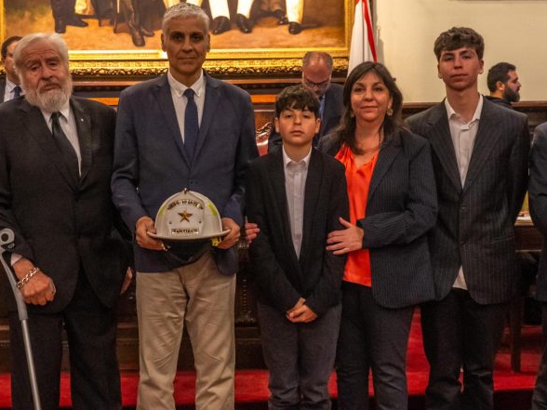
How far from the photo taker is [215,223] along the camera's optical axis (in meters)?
2.87

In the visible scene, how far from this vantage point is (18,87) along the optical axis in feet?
15.7

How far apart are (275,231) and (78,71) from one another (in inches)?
161

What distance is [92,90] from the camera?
267 inches

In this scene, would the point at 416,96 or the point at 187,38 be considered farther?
the point at 416,96

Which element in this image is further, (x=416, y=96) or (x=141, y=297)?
(x=416, y=96)

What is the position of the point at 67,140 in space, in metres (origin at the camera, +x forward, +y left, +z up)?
(3.16, 0.80, 0.25)

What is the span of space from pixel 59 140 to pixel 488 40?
4868 millimetres

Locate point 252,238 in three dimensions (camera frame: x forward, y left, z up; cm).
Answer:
(312, 8, -13)

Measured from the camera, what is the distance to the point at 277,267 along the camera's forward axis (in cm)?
310

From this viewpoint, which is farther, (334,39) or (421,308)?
(334,39)

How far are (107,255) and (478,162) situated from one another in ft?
4.93

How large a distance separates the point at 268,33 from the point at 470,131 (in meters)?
3.82

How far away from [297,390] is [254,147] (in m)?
0.96

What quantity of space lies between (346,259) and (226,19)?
13.3 ft

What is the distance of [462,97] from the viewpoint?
3314mm

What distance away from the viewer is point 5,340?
14.5ft

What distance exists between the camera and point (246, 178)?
317 centimetres

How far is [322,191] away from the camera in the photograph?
123 inches

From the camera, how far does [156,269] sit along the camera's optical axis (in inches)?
120

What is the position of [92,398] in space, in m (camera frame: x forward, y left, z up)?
(3.30, 0.73, -0.78)
